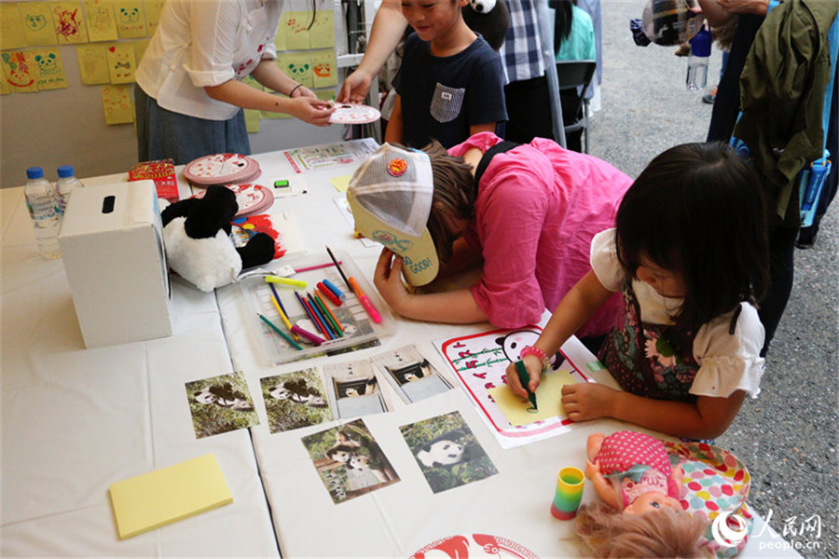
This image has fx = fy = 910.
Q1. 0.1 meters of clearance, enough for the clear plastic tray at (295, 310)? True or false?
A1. false

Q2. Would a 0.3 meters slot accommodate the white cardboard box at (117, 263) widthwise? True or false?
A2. true

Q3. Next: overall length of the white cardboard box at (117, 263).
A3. 0.28 meters

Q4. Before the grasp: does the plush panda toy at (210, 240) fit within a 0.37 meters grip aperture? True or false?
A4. true

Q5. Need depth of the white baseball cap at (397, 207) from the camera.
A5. 1.58 meters

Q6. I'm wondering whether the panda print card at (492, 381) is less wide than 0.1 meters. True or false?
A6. false

